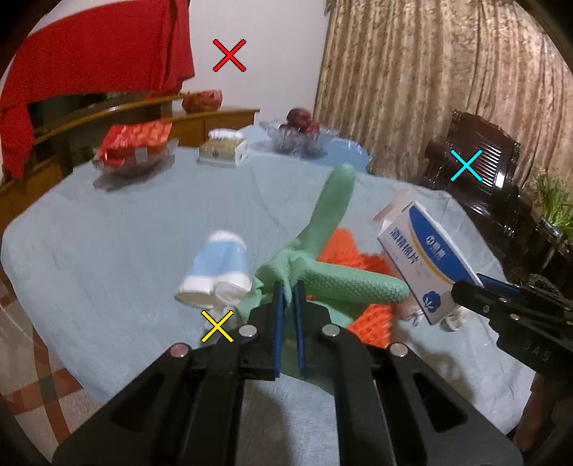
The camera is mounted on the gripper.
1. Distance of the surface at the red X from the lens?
The depth is 1.321m.
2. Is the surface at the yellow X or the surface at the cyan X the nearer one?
The surface at the yellow X, I think.
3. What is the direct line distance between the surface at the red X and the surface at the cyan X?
Around 2.182m.
